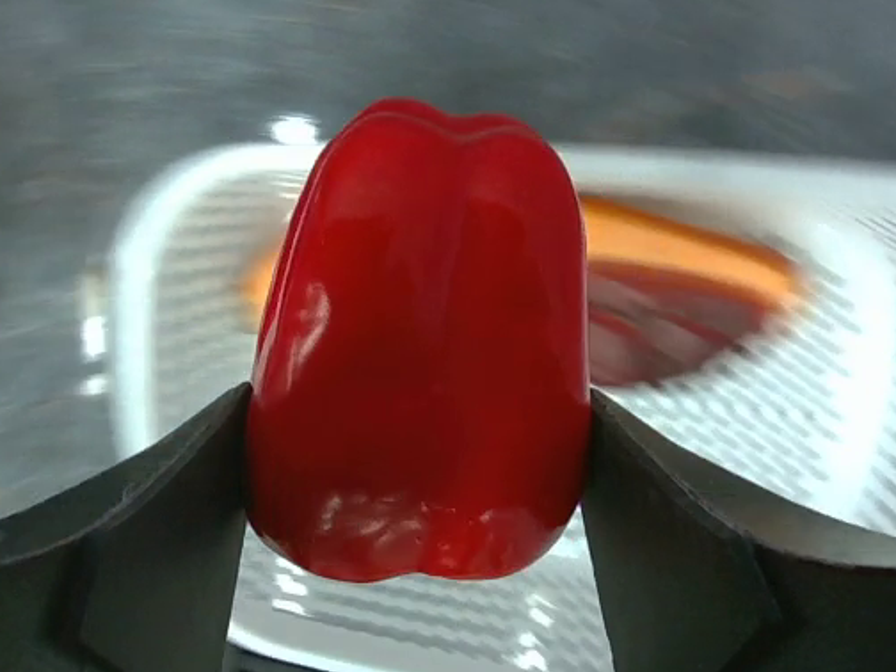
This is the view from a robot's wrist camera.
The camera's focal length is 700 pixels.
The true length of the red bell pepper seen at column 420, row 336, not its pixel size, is 3.4 in.
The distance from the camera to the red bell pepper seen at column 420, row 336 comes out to 4.7 in.
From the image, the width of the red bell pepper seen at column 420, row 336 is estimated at 2.3 in.
